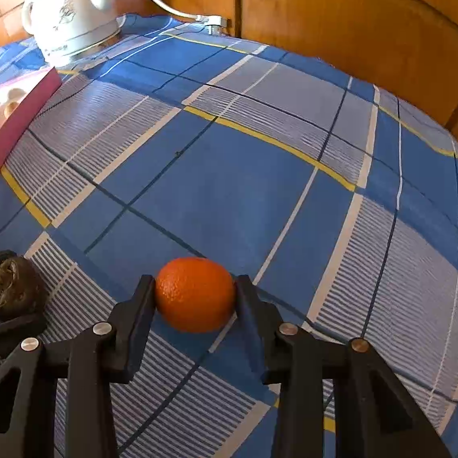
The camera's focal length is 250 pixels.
How wide is the orange seen at (194, 289), for grasping purposes, in cm? Roughly is fine. Just the number. Answer: 4
